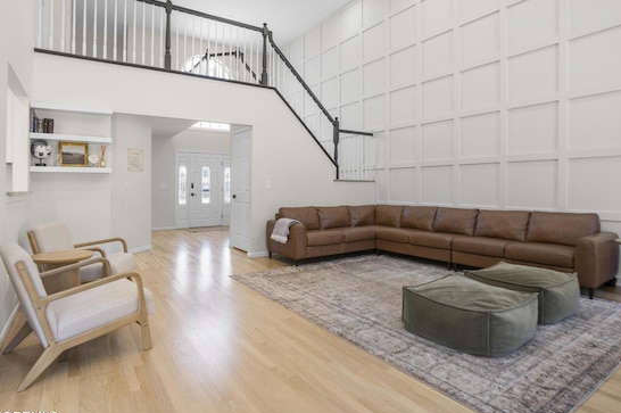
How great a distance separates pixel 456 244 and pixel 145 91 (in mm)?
4869

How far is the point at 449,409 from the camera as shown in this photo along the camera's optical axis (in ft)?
6.21

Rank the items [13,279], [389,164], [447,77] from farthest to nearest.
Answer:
[389,164] → [447,77] → [13,279]

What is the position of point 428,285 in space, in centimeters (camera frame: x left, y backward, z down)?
(-101, -298, 67)

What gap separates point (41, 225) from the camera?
3272 mm

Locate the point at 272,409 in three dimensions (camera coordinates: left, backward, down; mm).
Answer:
(205, -1896, 1091)

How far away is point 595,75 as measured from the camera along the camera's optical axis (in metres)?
4.15

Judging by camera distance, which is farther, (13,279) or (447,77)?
(447,77)

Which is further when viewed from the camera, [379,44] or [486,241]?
[379,44]

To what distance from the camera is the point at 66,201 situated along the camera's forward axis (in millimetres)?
4362

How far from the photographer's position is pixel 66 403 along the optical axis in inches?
76.1

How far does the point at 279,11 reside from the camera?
319 inches

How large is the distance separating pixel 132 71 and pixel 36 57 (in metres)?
1.04

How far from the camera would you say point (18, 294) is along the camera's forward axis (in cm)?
206

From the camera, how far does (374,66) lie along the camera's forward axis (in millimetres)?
6980

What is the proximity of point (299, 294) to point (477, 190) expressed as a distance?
3.36 metres

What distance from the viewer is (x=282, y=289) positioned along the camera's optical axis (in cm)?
407

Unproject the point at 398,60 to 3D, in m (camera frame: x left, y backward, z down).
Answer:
(-1.67, -6.46, -2.75)

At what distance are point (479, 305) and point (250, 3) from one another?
7919 millimetres

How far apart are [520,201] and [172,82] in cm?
534

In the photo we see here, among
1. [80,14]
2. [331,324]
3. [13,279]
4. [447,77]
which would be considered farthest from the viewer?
[80,14]

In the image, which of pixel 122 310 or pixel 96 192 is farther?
pixel 96 192

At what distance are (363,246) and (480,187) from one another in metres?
2.06
